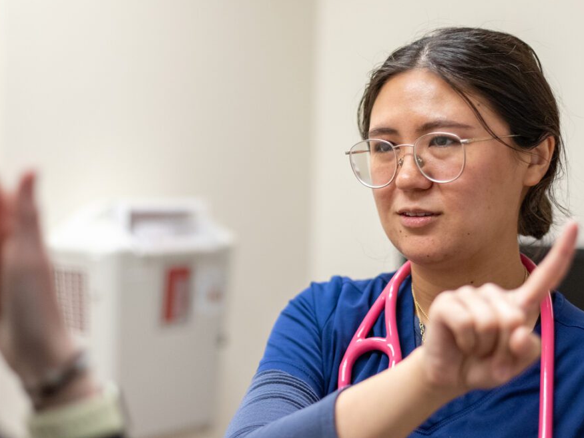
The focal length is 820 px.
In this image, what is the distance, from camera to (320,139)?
2552 millimetres

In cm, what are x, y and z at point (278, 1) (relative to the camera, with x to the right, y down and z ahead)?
(-4, -65, 243)

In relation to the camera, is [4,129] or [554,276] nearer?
[554,276]

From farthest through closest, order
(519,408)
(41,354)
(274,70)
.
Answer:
(274,70), (519,408), (41,354)

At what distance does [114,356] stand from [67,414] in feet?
4.48

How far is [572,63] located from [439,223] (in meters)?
1.06

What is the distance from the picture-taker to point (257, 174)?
241 centimetres

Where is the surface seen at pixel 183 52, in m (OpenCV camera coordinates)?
(-0.29, -0.44, 2.17)

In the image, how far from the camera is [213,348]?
82.2 inches

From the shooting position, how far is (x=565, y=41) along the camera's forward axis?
199 cm

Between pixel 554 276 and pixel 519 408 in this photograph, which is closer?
pixel 554 276

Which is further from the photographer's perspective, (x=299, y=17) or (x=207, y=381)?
(x=299, y=17)

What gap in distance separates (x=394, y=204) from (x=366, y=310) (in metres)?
0.17

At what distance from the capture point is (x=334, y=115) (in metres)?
2.51

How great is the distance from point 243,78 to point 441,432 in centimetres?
149

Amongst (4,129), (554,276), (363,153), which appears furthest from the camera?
(4,129)

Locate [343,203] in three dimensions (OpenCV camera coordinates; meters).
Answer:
(0.16, -0.05, 2.49)

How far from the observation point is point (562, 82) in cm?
199

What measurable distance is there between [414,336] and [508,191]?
0.25m

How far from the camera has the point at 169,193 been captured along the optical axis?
2165 mm

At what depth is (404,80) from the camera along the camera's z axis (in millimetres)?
1192

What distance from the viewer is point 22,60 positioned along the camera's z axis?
5.97 ft

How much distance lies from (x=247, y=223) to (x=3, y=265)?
1.87 metres
